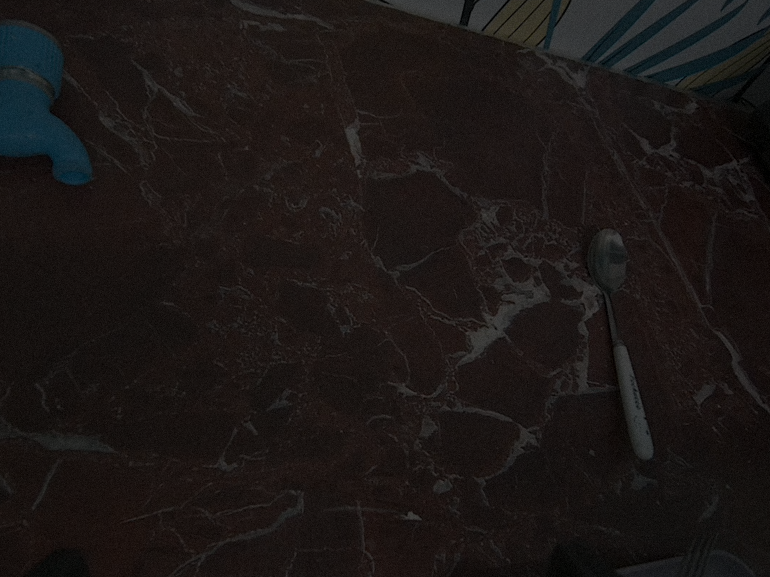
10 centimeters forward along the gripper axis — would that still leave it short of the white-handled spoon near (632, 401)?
Yes.
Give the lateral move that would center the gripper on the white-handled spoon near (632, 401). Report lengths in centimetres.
Right by 22.5 centimeters.
